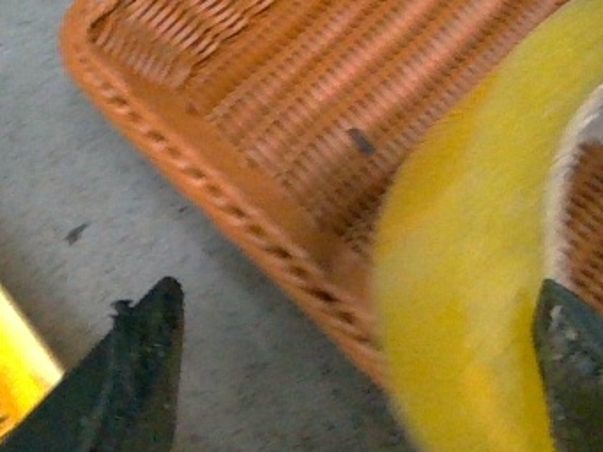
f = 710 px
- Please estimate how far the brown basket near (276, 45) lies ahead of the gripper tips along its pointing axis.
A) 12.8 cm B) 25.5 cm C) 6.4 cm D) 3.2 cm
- B
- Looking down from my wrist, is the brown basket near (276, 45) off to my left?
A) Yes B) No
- A
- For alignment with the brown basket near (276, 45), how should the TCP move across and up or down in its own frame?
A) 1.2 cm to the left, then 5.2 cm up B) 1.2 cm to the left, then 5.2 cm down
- B
